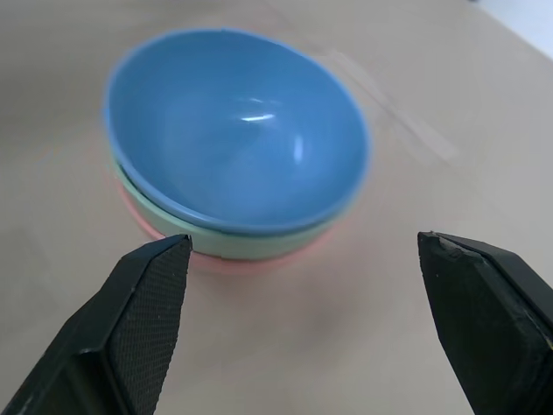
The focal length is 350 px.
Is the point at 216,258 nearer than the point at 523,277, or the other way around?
the point at 523,277

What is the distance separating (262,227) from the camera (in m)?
0.17

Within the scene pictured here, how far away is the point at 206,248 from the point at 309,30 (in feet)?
1.08

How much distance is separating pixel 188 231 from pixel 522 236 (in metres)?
0.31

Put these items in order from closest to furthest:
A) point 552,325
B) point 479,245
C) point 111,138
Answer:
point 552,325 < point 479,245 < point 111,138

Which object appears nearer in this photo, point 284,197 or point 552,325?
point 552,325

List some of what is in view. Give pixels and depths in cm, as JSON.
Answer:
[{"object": "salmon-pink plastic bowl", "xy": [227, 265], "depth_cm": 22.2}, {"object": "mint-green plastic bowl", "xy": [185, 223], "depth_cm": 16.3}]

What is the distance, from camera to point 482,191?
1.101 feet

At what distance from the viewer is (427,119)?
37.3cm

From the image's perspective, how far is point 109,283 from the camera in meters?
0.07

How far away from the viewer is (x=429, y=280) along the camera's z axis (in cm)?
9.4

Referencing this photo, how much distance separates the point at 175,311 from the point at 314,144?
0.18 metres

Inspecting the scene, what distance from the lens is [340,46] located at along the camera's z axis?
0.40m

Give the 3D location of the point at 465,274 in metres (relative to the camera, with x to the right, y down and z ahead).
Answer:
(0.042, 0.015, 0.076)

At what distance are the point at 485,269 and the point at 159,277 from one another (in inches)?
2.74

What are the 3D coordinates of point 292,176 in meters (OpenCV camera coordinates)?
(0.011, -0.022, 0.247)

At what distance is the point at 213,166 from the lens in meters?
0.24

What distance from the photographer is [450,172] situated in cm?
33.6
